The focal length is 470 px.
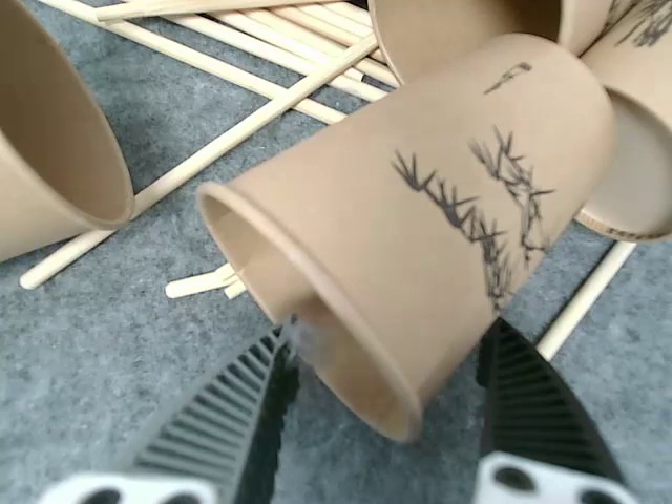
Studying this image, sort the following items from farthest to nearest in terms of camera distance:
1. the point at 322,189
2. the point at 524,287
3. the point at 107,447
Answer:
the point at 524,287 > the point at 107,447 > the point at 322,189

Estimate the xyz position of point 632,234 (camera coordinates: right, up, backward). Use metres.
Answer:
(0.096, 0.006, -0.154)

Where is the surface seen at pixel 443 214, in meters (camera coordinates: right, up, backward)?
(0.021, 0.008, -0.093)

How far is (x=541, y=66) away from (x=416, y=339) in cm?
7.6

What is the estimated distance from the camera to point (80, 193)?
0.144 m

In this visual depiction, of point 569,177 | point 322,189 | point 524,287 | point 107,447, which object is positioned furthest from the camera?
point 524,287

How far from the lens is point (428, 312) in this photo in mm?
88

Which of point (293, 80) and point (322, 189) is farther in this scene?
point (293, 80)

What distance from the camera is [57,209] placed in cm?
11.3

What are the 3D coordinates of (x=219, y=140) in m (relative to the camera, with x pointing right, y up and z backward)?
(-0.041, 0.040, -0.170)

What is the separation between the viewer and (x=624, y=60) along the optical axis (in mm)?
122

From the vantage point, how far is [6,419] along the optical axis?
14.6 cm

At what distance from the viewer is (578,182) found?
0.374ft

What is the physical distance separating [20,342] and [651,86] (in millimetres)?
195

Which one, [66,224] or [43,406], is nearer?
[66,224]

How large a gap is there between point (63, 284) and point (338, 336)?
0.311ft

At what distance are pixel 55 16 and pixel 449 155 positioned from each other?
0.174 meters

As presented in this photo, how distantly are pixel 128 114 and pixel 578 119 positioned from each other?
0.148 metres

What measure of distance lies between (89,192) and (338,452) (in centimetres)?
11.1

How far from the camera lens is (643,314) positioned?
6.54 inches

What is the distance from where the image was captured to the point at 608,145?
0.394 ft

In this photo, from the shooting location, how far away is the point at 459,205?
9.5 centimetres

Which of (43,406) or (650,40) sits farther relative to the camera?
(43,406)
